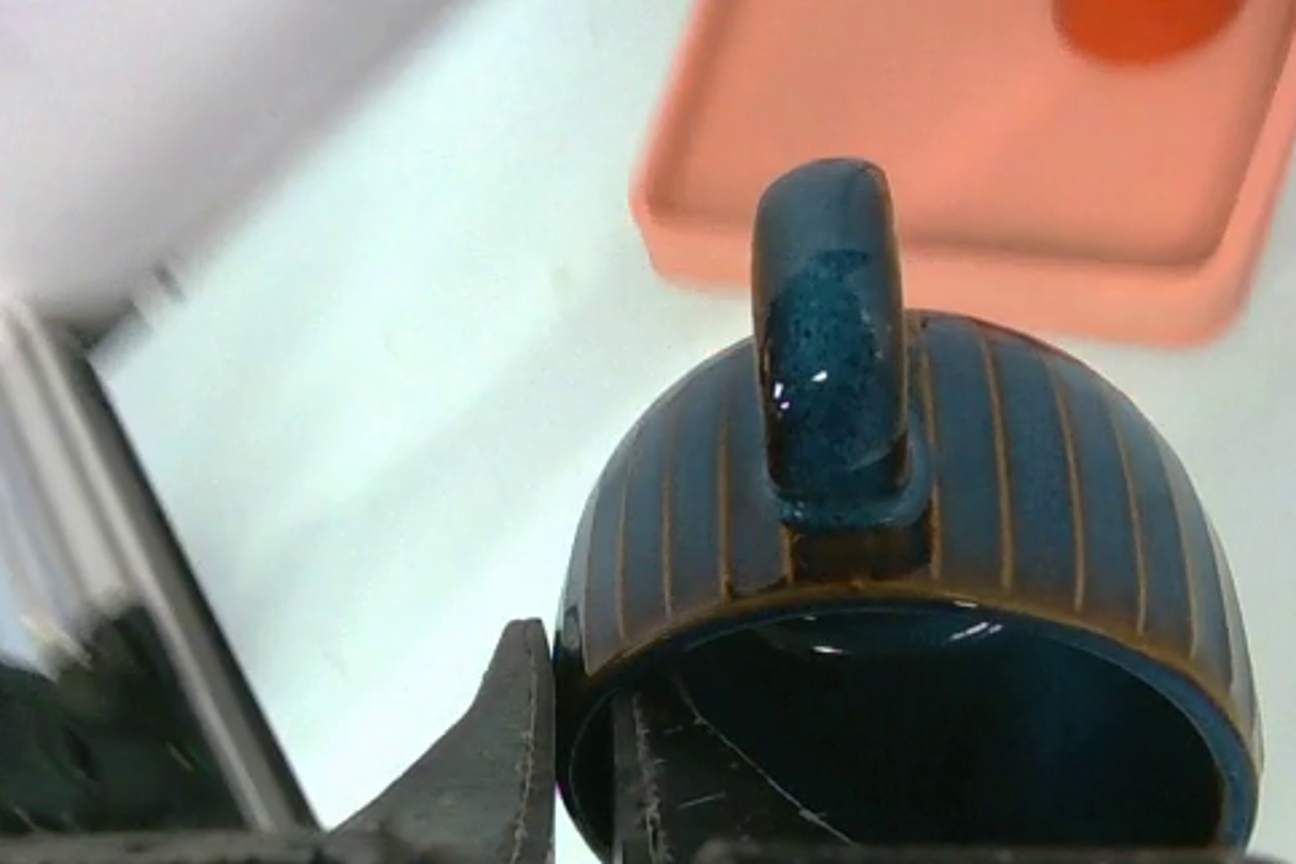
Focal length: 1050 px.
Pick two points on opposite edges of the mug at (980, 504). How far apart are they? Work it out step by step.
Physical size: about 6.8 cm
Edge pixels: (585, 512), (1197, 500)
Size in the image = sqrt((1197 - 585)^2 + (512 - 500)^2) = 612 px
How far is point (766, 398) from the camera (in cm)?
8.9
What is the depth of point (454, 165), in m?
0.527
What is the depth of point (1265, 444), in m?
0.357
